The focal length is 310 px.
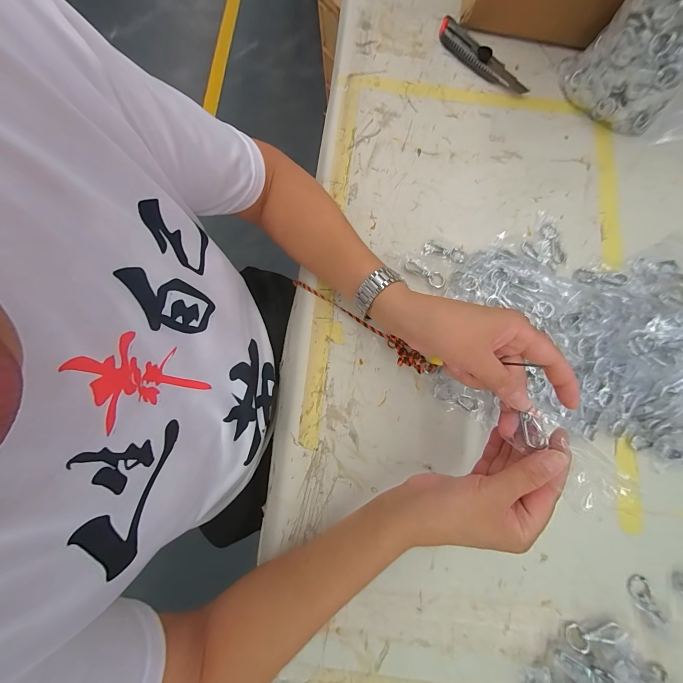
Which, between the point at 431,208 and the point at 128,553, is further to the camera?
the point at 431,208

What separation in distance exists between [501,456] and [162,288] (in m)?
0.348

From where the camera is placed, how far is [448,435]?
0.373 meters

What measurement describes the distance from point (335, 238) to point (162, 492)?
0.920 ft

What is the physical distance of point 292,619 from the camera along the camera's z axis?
0.269m

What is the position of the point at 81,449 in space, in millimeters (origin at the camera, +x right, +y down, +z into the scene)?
(-160, 66, 190)

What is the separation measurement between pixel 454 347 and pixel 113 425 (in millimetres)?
272

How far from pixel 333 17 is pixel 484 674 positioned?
59.70 inches

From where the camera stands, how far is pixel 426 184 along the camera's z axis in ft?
1.425

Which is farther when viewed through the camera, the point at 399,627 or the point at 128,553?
the point at 399,627

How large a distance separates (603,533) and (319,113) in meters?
1.829

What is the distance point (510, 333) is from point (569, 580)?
303 millimetres

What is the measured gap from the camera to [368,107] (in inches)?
18.06

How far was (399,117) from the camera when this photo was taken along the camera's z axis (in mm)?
456

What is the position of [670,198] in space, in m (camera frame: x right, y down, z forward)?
(0.479, -0.208, 0.449)

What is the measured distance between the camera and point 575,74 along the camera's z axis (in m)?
0.449

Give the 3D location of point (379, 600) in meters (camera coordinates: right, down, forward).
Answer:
(0.042, 0.287, 0.342)

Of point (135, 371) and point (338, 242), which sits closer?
point (135, 371)

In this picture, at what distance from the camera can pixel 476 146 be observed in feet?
1.474

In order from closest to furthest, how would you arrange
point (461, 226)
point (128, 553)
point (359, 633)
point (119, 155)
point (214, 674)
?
point (119, 155) < point (128, 553) < point (214, 674) < point (359, 633) < point (461, 226)

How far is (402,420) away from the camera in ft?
1.235

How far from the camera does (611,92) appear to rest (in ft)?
1.382

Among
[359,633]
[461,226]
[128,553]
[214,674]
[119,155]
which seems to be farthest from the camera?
[461,226]
